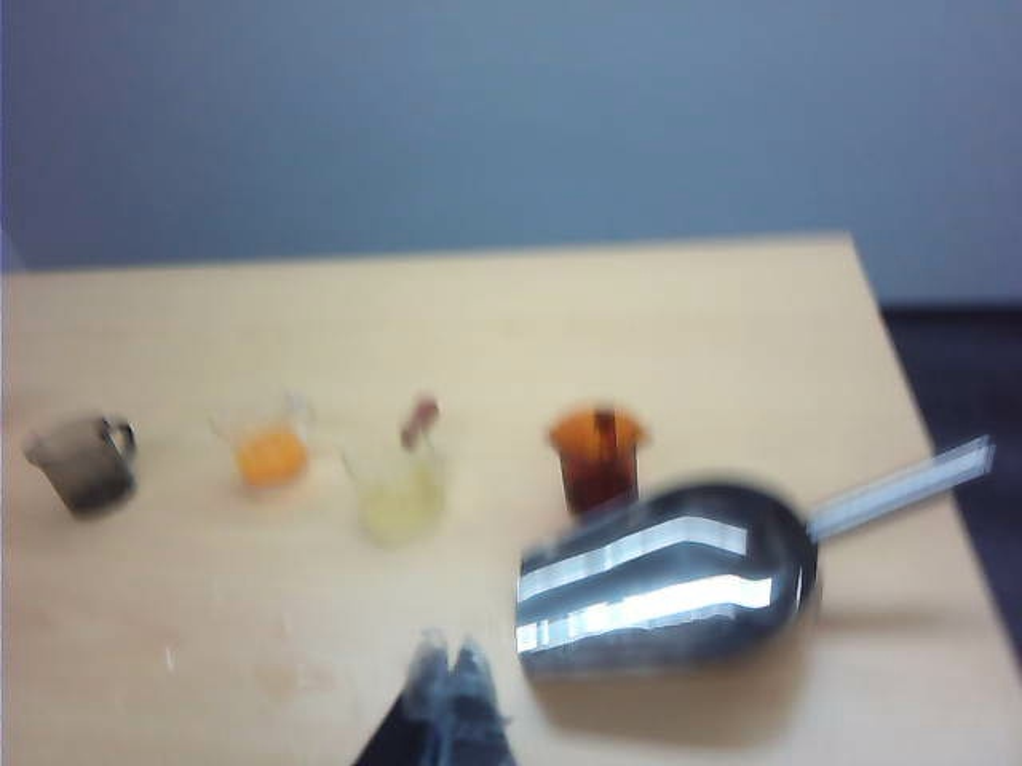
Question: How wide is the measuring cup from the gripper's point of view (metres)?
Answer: ~0.078 metres.

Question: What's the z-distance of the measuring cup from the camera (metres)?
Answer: ~0.565 metres.

